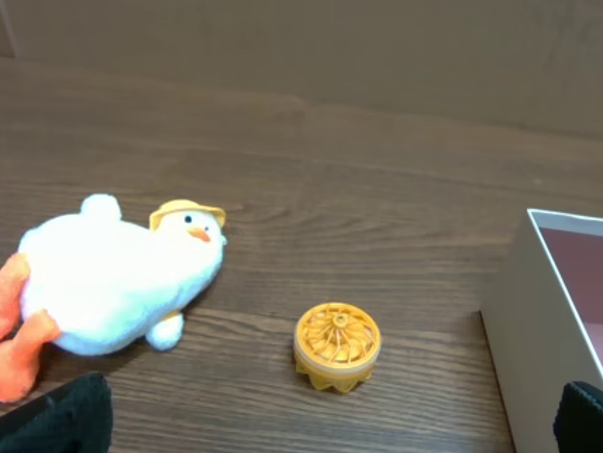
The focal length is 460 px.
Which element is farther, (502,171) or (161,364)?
(502,171)

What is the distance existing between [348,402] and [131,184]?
27.6 cm

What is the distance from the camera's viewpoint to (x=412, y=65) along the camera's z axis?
0.555m

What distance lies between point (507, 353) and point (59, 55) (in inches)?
24.41

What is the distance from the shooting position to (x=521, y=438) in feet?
0.775

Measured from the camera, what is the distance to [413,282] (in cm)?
34.4

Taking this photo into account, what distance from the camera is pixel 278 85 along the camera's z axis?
592 millimetres

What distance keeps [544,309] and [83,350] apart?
243 mm

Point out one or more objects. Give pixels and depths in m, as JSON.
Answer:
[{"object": "duck", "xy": [110, 284], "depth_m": 0.245}, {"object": "yellow disc", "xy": [336, 347], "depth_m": 0.264}]

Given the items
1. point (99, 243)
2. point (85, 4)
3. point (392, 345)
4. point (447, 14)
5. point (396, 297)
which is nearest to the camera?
point (99, 243)

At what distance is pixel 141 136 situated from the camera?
19.25 inches

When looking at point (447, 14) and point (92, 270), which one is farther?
point (447, 14)

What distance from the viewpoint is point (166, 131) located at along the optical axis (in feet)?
1.646

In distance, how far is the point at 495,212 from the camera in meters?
0.427

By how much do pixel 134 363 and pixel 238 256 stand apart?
0.110 metres

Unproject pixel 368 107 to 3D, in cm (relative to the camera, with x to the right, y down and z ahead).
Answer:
(8.8, -15.4, 59.4)

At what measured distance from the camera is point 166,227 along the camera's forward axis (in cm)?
30.6

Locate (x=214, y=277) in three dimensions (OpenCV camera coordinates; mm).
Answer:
(-61, 37, 334)
